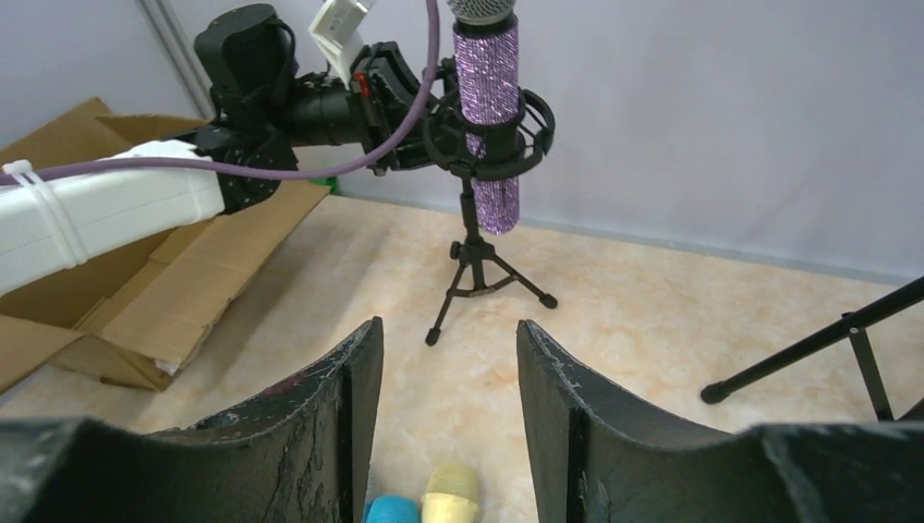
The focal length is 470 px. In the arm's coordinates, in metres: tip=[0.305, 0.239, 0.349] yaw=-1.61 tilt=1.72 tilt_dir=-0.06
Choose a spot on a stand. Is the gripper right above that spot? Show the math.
Stand: pixel (481, 274)
Spot straight below the gripper: below the picture
Gap right in the picture ~ -0.003 m
Gap up in the picture ~ 0.321 m
Picture right, in the arm's axes = (cos(yaw), sin(yaw)) = (cos(-1.61), sin(-1.61)) = (-0.039, -0.999)
Picture up, in the arm's axes = (-sin(yaw), cos(yaw)) = (0.999, -0.039)
Move = gap right * picture right + gap up * picture up = -0.003 * (-0.039, -0.999) + 0.321 * (0.999, -0.039) = (0.321, -0.010) m
New position = tip + move = (0.305, 0.239) + (0.321, -0.010) = (0.626, 0.229) m
Length of the move = sqrt(0.321**2 + (-0.010)**2) = 0.321 m
Lined up (within 0.02 m)? 0.321 >= 0.02, so no
